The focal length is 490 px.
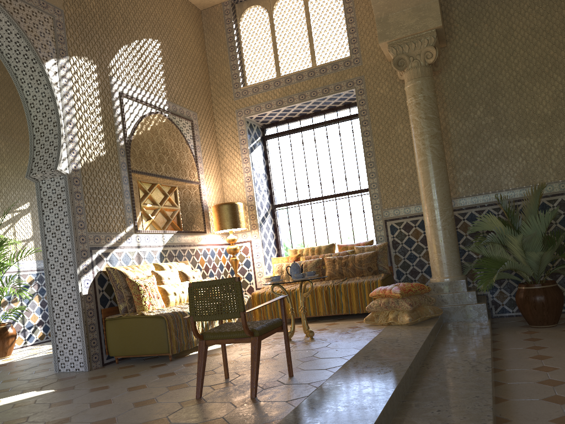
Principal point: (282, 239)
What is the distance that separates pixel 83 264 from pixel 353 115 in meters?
7.34

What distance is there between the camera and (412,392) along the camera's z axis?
496 centimetres

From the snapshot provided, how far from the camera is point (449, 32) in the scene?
33.5 ft

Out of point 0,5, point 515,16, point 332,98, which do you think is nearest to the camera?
point 0,5

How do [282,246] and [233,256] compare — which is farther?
[282,246]

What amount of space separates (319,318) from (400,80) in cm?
545

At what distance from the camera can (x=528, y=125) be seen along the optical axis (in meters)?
9.66

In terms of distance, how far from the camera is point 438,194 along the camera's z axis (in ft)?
31.0

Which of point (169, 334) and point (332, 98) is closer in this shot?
point (169, 334)

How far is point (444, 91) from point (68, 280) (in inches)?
321

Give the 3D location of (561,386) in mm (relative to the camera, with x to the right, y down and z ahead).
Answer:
(2938, 1546, 5147)

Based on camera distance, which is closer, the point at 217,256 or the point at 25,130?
the point at 217,256

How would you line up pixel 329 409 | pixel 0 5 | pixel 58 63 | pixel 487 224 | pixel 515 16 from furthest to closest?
pixel 515 16 > pixel 487 224 > pixel 58 63 > pixel 0 5 > pixel 329 409

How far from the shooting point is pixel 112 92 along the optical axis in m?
8.99

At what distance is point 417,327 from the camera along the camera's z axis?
777 centimetres

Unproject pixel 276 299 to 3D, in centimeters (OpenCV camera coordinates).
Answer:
(-6, 67, 544)

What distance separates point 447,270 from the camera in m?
9.38

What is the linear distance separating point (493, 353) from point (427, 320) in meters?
1.54

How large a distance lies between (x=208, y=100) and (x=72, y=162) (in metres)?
5.18

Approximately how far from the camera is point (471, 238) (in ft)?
33.1

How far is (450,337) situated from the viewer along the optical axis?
24.9ft

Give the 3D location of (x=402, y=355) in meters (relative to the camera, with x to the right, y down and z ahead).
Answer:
(1.45, 1.40, 5.91)

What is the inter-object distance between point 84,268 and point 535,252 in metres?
7.36
